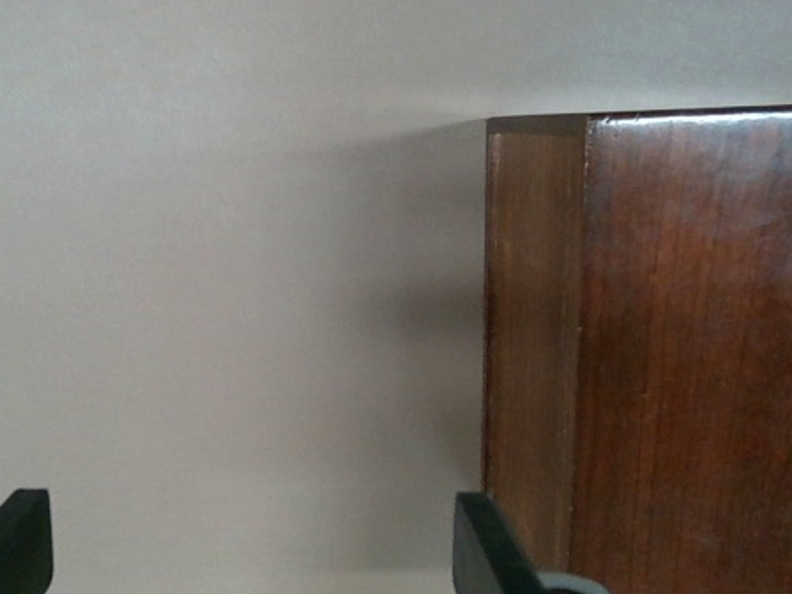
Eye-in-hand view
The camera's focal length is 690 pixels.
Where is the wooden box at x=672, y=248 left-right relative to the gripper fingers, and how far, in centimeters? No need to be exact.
21 cm to the right.
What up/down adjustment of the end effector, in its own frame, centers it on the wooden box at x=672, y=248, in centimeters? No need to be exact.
6 cm up.
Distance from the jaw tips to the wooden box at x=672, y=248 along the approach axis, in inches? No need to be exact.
Approximately 8 in.
